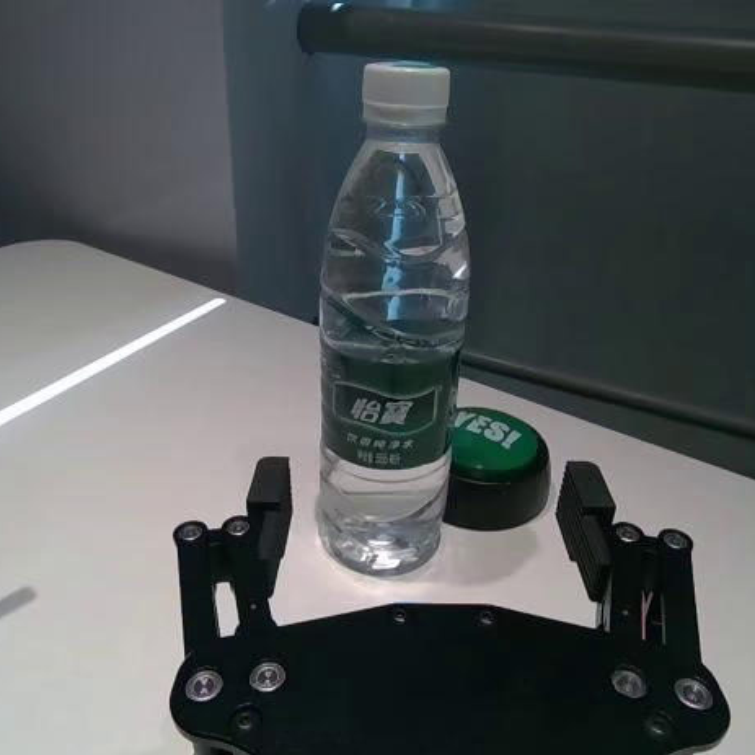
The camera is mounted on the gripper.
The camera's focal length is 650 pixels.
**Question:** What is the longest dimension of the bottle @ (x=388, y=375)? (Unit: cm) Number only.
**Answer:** 22.7

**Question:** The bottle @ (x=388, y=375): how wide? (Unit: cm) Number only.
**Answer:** 6.1

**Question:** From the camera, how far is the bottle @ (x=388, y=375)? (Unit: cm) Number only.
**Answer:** 26.4

